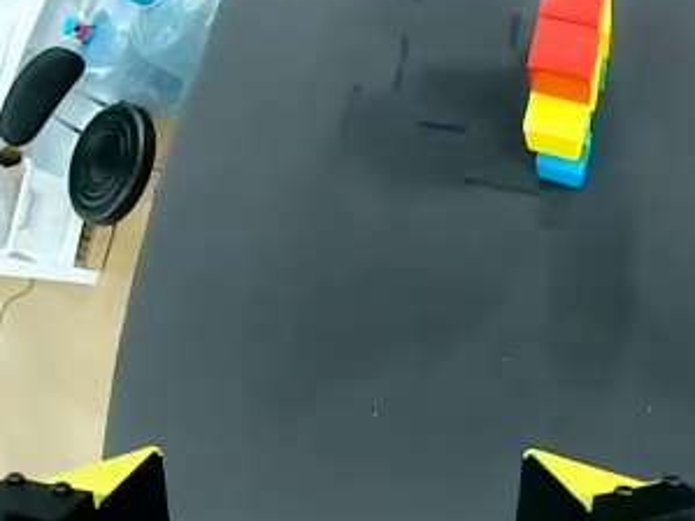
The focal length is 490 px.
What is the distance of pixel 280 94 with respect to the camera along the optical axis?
1.312 feet

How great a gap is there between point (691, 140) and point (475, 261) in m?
0.176

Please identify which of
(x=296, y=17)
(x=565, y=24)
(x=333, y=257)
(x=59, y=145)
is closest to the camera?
(x=565, y=24)

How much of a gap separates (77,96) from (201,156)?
100.0cm

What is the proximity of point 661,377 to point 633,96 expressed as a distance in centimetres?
18.8

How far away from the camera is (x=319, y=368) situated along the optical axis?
352 millimetres

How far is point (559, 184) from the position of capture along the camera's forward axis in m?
0.299

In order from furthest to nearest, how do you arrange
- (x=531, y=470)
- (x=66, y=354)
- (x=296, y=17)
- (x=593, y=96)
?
(x=66, y=354) → (x=296, y=17) → (x=593, y=96) → (x=531, y=470)

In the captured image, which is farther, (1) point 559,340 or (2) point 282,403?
(2) point 282,403

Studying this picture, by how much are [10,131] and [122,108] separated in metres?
0.300

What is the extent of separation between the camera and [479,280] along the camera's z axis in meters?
0.314

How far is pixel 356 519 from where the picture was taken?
324 millimetres

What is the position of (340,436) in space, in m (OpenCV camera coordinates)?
(-0.005, 0.127, 0.339)

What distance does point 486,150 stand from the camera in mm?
323

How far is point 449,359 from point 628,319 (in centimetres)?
12.1

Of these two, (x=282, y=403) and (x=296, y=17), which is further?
(x=296, y=17)

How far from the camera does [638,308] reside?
0.268 m

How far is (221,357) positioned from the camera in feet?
1.274

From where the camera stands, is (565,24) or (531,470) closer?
(531,470)

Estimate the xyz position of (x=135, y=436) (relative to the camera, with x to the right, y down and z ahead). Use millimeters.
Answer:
(-203, 168, 418)

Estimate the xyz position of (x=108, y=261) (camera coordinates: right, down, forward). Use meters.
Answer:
(-0.825, -0.001, 1.548)

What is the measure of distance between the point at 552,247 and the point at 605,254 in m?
0.036

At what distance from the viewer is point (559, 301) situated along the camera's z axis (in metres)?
0.291
